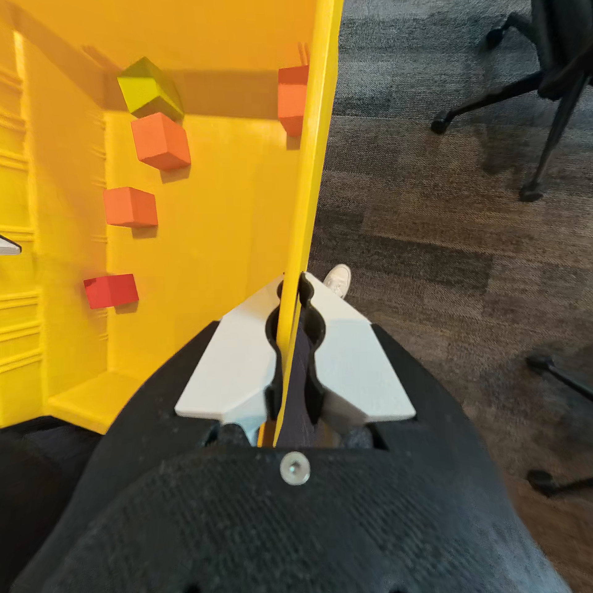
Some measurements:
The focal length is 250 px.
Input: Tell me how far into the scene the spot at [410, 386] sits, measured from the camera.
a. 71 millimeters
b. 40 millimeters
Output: a.
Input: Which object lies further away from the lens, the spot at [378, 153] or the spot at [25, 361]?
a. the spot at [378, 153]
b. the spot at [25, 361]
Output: a.
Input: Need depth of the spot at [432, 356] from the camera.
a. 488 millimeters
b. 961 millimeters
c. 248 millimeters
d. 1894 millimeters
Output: b.
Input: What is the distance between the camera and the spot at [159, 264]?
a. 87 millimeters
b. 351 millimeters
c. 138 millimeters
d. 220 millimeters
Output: d.
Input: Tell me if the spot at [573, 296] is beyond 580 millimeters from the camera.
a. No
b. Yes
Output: b.
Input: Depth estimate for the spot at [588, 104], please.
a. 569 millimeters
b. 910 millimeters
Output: b.
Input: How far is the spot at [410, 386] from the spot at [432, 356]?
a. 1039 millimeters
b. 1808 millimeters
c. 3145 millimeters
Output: a.
